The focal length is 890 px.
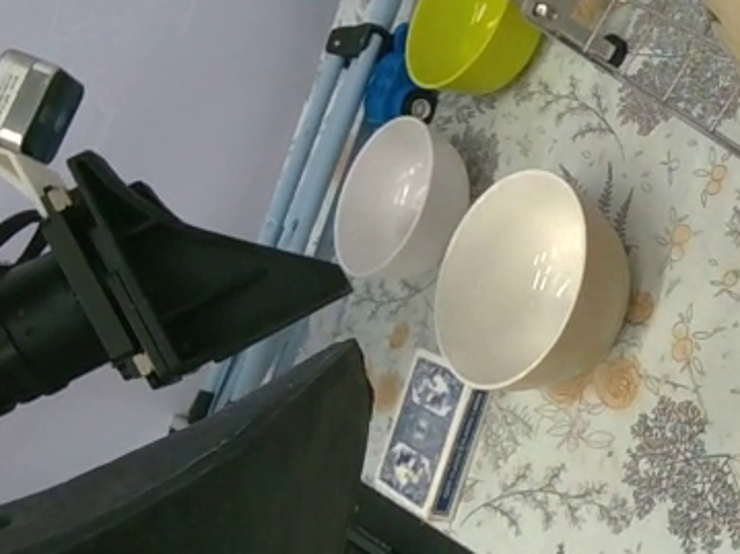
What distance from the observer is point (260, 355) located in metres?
0.665

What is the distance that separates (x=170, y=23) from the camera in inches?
34.47

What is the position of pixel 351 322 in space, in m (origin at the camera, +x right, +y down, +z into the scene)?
(-0.011, 0.034, 0.693)

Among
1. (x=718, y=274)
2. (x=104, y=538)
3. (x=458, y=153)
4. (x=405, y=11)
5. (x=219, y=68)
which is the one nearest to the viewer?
(x=104, y=538)

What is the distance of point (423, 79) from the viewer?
0.603m

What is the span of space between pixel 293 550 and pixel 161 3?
32.48 inches

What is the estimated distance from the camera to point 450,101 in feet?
2.168

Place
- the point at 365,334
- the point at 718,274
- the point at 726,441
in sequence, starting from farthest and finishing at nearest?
the point at 365,334 > the point at 718,274 > the point at 726,441

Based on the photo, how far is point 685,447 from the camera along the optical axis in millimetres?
397

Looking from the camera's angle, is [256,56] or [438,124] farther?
[256,56]

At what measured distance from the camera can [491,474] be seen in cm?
51.0

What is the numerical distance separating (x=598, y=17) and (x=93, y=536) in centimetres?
51.9

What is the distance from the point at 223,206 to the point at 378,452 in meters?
0.386

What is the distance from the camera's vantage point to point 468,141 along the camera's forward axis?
62.5 cm

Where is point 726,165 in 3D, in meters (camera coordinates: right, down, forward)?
(0.176, -0.055, 0.419)

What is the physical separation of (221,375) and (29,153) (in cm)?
28.8

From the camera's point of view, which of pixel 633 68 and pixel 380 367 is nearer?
pixel 633 68

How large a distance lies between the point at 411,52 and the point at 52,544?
1.899 ft

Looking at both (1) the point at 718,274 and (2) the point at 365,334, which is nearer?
(1) the point at 718,274

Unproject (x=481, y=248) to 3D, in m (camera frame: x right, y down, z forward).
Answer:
(0.062, -0.016, 0.495)

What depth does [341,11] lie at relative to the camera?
34.80 inches

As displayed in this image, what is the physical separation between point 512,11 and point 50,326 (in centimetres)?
31.4

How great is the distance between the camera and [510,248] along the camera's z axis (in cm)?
49.6
